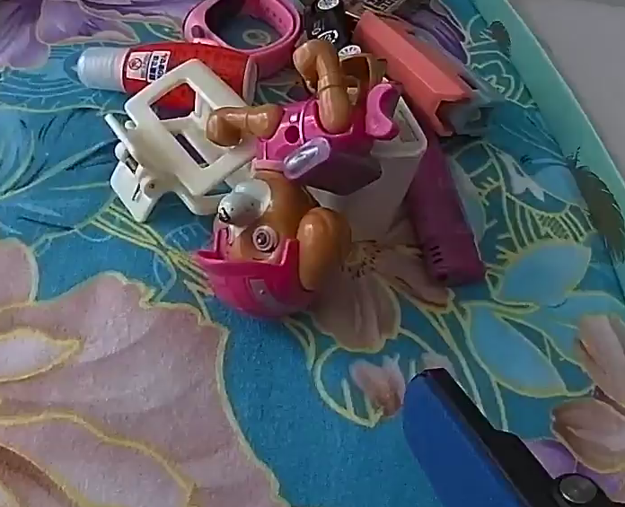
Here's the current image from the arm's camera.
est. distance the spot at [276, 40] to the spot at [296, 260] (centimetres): 14.8
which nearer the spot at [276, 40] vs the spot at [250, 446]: spot at [250, 446]
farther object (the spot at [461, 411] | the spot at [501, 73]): spot at [501, 73]
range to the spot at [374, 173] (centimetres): 15.5
